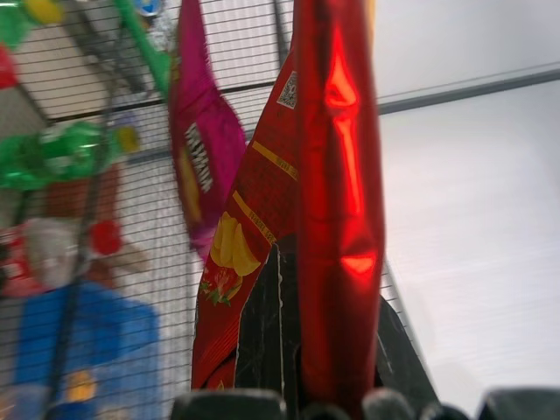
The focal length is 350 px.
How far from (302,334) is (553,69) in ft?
3.693

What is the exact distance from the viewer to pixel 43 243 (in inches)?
11.32

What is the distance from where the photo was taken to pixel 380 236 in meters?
0.059

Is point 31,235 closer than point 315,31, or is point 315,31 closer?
point 315,31

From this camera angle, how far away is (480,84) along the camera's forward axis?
0.869 metres

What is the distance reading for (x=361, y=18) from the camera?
0.057 m

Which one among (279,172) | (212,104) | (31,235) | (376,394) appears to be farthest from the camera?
(31,235)

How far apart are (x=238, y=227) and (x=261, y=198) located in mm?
21

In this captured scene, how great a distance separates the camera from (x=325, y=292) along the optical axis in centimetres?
5.9

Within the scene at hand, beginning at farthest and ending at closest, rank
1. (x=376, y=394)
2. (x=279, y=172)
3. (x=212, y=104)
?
(x=212, y=104) → (x=279, y=172) → (x=376, y=394)

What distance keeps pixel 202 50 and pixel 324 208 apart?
0.168 m

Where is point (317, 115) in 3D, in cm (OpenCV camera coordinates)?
(0.7, -1.6, 5.8)

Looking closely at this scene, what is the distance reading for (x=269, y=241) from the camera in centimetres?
12.8

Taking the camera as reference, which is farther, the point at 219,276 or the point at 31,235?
the point at 31,235

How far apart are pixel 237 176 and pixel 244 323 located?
9.3cm

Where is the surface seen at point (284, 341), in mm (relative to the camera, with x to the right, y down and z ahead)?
(2, 24, 63)

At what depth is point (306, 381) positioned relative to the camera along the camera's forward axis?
60 millimetres

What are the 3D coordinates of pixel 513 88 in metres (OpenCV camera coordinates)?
(0.619, -0.319, 0.886)

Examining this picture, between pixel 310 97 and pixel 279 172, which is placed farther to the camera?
pixel 279 172

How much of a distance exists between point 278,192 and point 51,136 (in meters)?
0.345

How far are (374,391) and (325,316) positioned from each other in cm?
1.4

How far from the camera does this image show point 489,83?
867 mm

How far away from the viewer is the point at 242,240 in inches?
5.65
